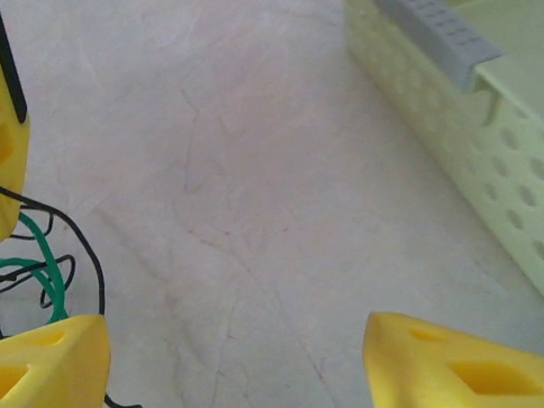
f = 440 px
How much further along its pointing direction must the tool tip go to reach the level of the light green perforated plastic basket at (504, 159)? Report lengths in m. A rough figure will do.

0.08m

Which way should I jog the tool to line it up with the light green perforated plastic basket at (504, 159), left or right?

right

